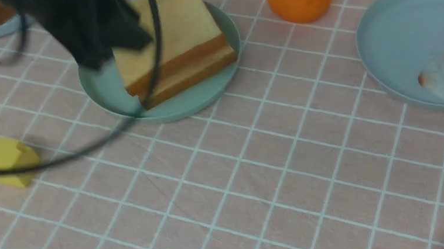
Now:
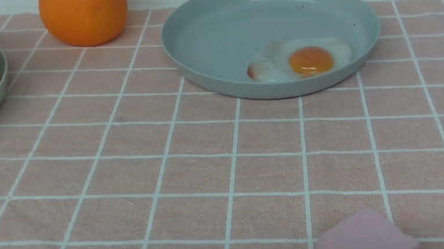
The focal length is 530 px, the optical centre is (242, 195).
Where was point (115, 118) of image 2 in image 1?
[311, 104]
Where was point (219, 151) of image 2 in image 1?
[381, 152]
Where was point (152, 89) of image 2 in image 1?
[341, 80]
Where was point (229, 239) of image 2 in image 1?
[375, 227]
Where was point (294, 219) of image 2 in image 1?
[423, 222]
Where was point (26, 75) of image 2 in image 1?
[249, 46]
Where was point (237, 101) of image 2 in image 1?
[404, 106]
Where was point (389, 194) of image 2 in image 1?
out of view
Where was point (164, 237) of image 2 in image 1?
[334, 214]
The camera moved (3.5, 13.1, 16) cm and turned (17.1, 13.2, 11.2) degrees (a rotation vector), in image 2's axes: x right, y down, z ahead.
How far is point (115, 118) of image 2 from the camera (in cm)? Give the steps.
In image 1: (311, 104)
Lens distortion: small
Without the rotation = (311, 104) rotated by (-17.1, -13.2, -11.2) degrees = (185, 264)
Disparity in y = 264 - 118 = 146 px
Pixels from centre = 264 - 195 = 69 px
Depth = (focal length * move down - pixels from centre * move ahead) / disparity = (530 * 13.1 - 69 * 16) / 146 = (6943 - 1104) / 146 = 5839 / 146 = 40.0 cm
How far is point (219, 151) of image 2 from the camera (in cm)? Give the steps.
In image 1: (381, 152)
Lens distortion: small
Without the rotation = (381, 152) rotated by (-17.1, -13.2, -11.2) degrees = (262, 296)
Disparity in y = 296 - 151 = 145 px
Pixels from centre = 296 - 195 = 101 px
Depth = (focal length * move down - pixels from centre * move ahead) / disparity = (530 * 13.1 - 101 * 16) / 145 = (6943 - 1616) / 145 = 5327 / 145 = 36.7 cm
